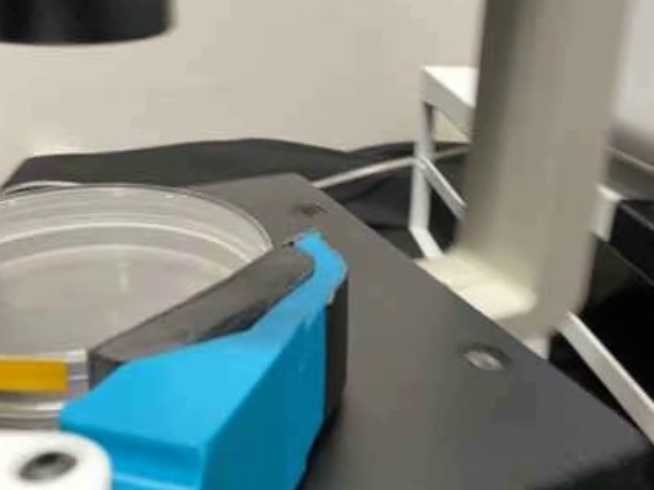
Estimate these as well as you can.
the microscope stage at pixel x=453, y=441 z-depth:
16.8 cm.
range to pixel x=532, y=151:
23.6 cm.
pixel x=555, y=81 depth (from camera):
22.2 cm.
